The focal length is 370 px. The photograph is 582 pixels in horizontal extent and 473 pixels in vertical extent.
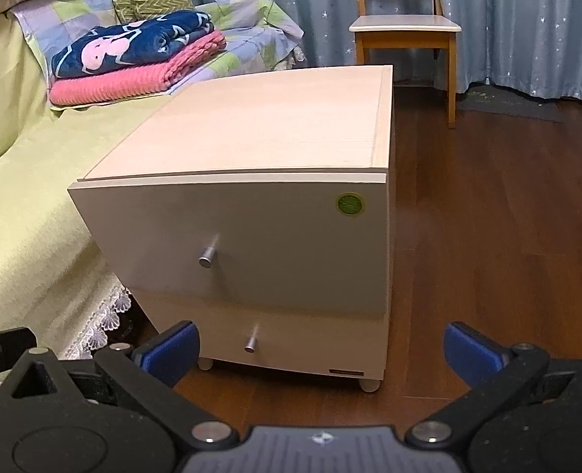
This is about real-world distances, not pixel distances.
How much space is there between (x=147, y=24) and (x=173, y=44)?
12.8cm

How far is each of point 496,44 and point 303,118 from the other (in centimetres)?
149.7

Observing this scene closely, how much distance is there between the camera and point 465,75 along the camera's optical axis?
1.46 meters

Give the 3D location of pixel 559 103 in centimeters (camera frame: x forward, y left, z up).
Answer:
(142.0, -129.9, 65.4)

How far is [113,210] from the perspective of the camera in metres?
0.46

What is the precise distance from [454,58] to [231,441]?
4.792 ft

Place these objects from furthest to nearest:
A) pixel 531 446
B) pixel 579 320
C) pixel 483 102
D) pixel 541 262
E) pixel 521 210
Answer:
pixel 483 102 → pixel 521 210 → pixel 541 262 → pixel 579 320 → pixel 531 446

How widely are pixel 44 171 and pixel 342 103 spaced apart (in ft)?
2.15

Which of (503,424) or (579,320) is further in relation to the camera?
(579,320)

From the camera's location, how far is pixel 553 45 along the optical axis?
48.03 inches

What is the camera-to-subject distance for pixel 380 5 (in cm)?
139.0

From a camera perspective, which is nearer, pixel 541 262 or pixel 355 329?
pixel 355 329

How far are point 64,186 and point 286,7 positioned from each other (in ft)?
4.33

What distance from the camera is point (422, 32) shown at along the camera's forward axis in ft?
3.78

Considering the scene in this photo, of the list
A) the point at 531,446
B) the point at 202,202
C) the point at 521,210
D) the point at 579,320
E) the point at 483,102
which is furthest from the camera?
the point at 483,102

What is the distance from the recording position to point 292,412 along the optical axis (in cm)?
64.0

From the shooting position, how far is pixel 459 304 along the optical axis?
30.36 inches

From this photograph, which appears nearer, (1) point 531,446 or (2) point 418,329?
(1) point 531,446

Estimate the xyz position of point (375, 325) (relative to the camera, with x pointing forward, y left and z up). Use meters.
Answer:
(0.471, -0.108, -0.115)

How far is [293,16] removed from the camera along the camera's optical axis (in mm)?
1501

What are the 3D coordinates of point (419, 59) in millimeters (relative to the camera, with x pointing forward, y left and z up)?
(1551, -584, 826)

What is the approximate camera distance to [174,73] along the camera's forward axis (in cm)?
96.5

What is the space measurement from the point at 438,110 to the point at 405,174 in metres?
0.54
